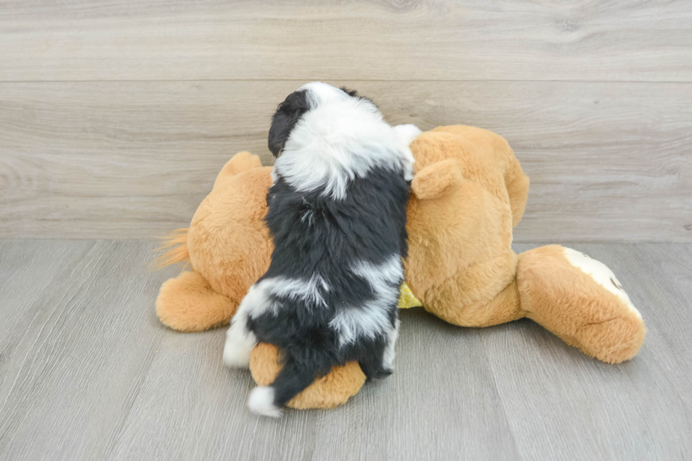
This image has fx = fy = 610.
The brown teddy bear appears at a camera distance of 0.507 metres.
